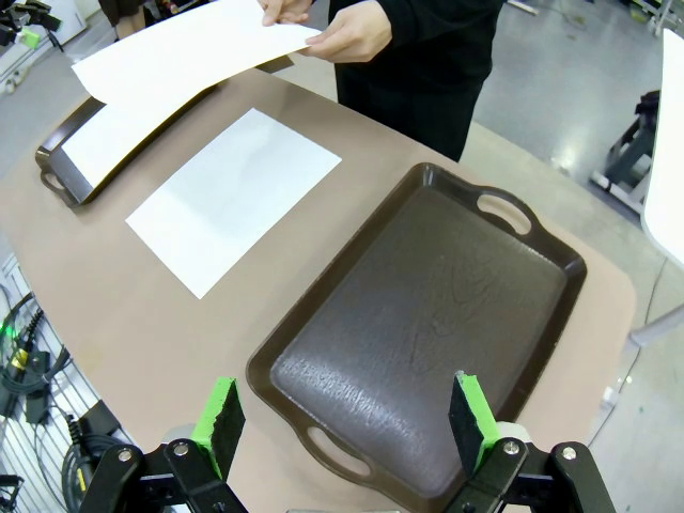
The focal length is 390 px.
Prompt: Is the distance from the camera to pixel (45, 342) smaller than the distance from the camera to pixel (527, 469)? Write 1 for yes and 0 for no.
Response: 0

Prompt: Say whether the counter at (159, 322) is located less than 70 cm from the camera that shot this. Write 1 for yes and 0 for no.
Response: 1

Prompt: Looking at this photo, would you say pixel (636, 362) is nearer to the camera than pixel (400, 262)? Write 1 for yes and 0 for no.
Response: 0

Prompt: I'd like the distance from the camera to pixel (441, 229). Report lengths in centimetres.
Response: 46.2 cm or so.

